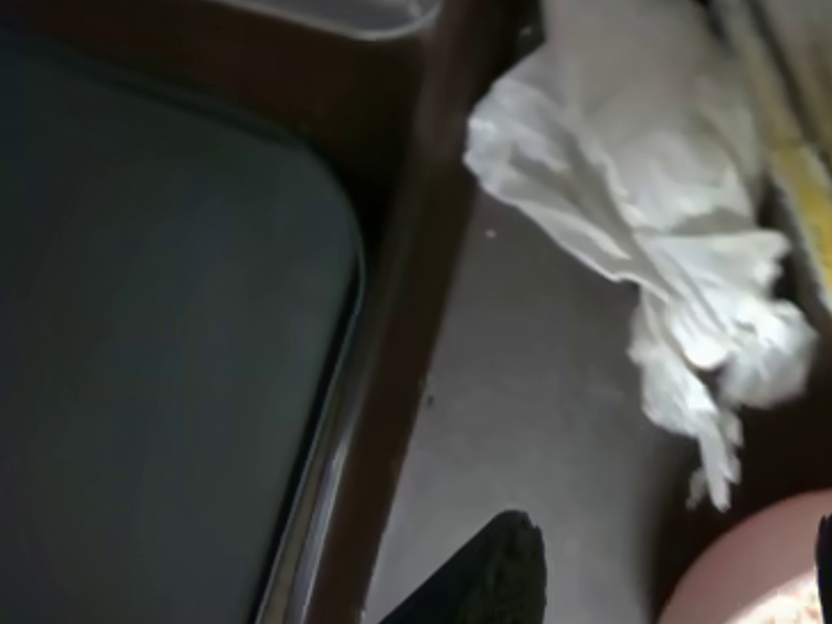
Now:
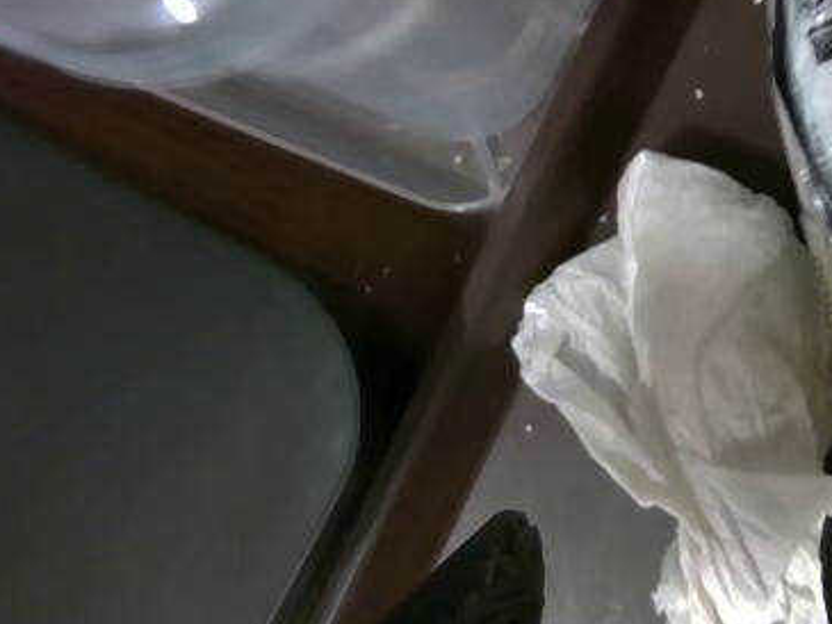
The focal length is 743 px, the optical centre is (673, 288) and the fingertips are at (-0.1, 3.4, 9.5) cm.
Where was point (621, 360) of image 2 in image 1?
[570, 160]
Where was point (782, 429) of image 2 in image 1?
[721, 199]
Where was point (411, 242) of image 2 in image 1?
[344, 76]
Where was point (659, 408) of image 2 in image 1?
[612, 197]
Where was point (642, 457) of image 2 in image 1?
[606, 239]
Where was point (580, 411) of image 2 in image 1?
[542, 208]
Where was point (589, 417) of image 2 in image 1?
[552, 212]
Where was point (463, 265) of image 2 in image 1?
[409, 94]
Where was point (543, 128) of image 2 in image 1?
out of view
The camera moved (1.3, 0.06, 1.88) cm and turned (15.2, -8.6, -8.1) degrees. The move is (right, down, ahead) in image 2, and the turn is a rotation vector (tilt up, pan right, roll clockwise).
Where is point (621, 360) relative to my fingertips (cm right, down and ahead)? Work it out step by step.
In image 1: (570, 160)
Lens distortion: small
Corrected for the turn = (570, 160) rotated by (-15.2, 8.6, 8.1) degrees = (688, 353)
Shift in x = 688 - 621 = 67 px
Pixels from centre = 688 - 673 = 15 px
Depth = (focal length * move right - pixels from centre * move ahead) / shift = (743 * 1.3 - 15 * 1.88) / 67 = (965.9 - 28.2) / 67 = 937.7 / 67 = 14.0 cm
Right of the camera = (x - centre x) * depth / focal length = (621 - 673) * 14.0 / 743 = -1.0 cm
Down from the camera = (y - centre y) * depth / focal length = (360 - 288) * 14.0 / 743 = 1.4 cm
Offset = (right, down, depth) - fingertips = (-1.0, 1.4, 14.0) - (-0.1, 3.4, 9.5) = (-0.9, -2.0, 4.5) cm
Is that point where the fingertips would close? no
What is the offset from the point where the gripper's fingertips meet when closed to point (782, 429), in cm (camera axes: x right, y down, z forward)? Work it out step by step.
In image 1: (721, 199)
Lens distortion: small
Corrected for the turn = (721, 199) rotated by (-15.2, 8.6, 8.1) degrees = (834, 413)
Shift in x = 834 - 782 = 52 px
Pixels from centre = 834 - 673 = 161 px
Depth = (focal length * move right - pixels from centre * move ahead) / shift = (743 * 1.3 - 161 * 1.88) / 52 = (965.9 - 302.68) / 52 = 663.22 / 52 = 12.8 cm
Right of the camera = (x - centre x) * depth / focal length = (782 - 673) * 12.8 / 743 = 1.9 cm
Down from the camera = (y - centre y) * depth / focal length = (429 - 288) * 12.8 / 743 = 2.4 cm
Offset = (right, down, depth) - fingertips = (1.9, 2.4, 12.8) - (-0.1, 3.4, 9.5) = (2.0, -1.0, 3.3) cm
Is that point where the fingertips would close? no
